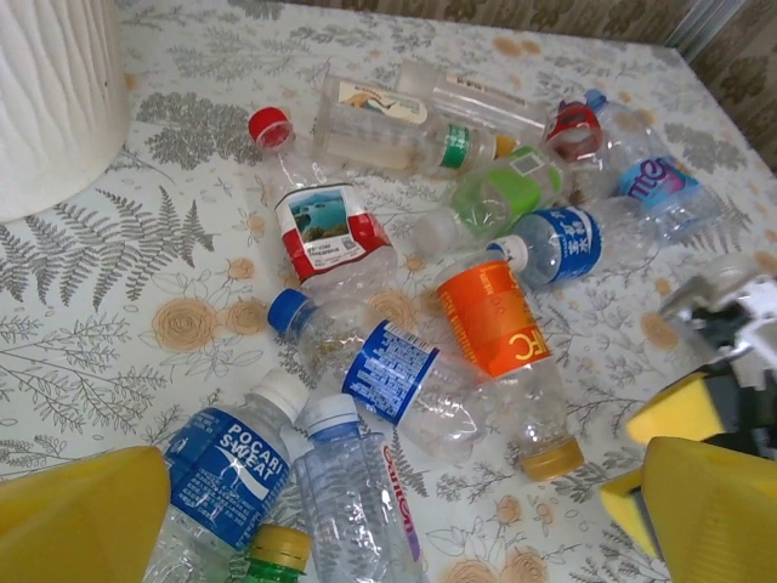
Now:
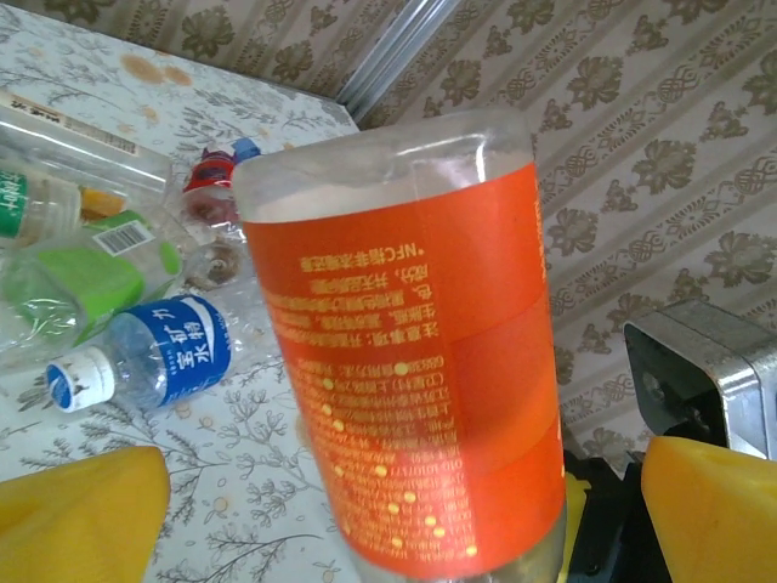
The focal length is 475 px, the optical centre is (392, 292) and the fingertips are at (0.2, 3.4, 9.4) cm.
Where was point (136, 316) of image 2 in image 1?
[540, 215]
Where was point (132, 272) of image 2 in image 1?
[534, 187]
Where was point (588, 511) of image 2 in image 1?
out of view
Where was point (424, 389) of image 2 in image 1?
out of view
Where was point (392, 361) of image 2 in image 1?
out of view
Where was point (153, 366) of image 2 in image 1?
[551, 250]
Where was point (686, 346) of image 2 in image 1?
out of view
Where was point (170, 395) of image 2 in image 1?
[560, 272]
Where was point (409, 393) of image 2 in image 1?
out of view
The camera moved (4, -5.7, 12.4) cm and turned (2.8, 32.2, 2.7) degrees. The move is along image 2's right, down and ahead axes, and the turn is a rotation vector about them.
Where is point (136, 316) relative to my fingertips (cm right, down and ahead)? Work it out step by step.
Match in image 1: (540, 215)
Lens distortion: small
With the camera's turn undone = (540, 215) rotated by (-2.8, -32.2, -2.7) degrees = (262, 240)
Disparity in x = 262 - 136 = 126 px
Pixels from centre = 262 - 392 = -130 px
Depth = (focal length * move right - pixels from centre * move ahead) / disparity = (475 * 4 - (-130) * 12.4) / 126 = (1900 - (-1612)) / 126 = 3512 / 126 = 27.9 cm
Right of the camera ≈ -15.2 cm
Down from the camera ≈ 1.4 cm
From the fingertips = (right, down, depth) - fingertips = (-15.2, 1.4, 27.9) - (0.2, 3.4, 9.4) = (-15.4, -2.0, 18.5) cm
Between the fingers? no
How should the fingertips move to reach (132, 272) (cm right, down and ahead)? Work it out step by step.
Match in image 1: (534, 187)
Lens distortion: small
With the camera's turn undone = (534, 187) rotated by (-2.8, -32.2, -2.7) degrees = (255, 212)
Disparity in x = 255 - 132 = 123 px
Pixels from centre = 255 - 392 = -137 px
Depth = (focal length * move right - pixels from centre * move ahead) / disparity = (475 * 4 - (-137) * 12.4) / 123 = (1900 - (-1698.8)) / 123 = 3598.8 / 123 = 29.3 cm
Right of the camera ≈ -16.2 cm
Down from the camera ≈ -1.2 cm
From the fingertips = (right, down, depth) - fingertips = (-16.2, -1.2, 29.3) - (0.2, 3.4, 9.4) = (-16.4, -4.6, 19.9) cm
Between the fingers? no
